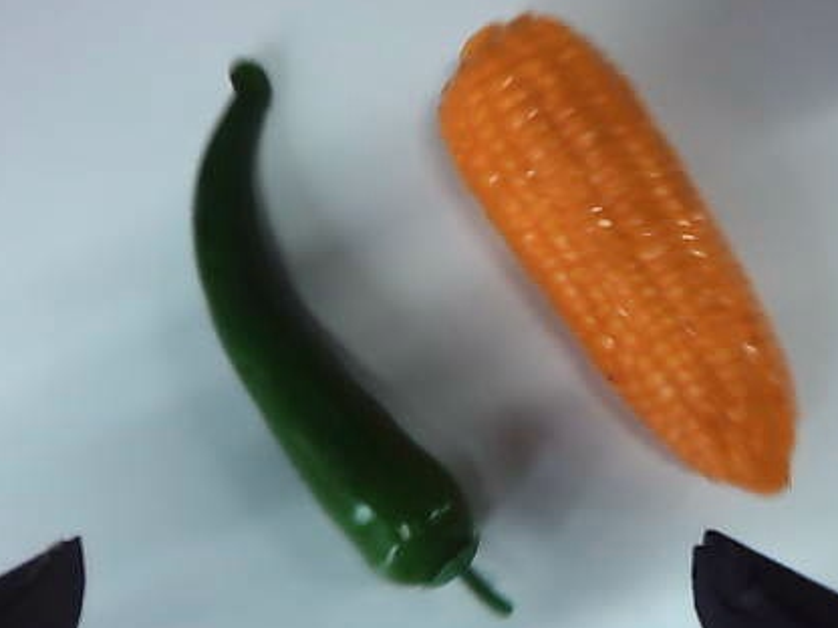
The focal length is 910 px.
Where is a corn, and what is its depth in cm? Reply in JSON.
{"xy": [619, 258], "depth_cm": 21.6}
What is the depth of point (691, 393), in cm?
21.3
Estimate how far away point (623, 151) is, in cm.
21.9
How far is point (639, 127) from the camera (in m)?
0.22
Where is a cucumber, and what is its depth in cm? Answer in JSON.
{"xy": [317, 381], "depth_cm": 23.6}
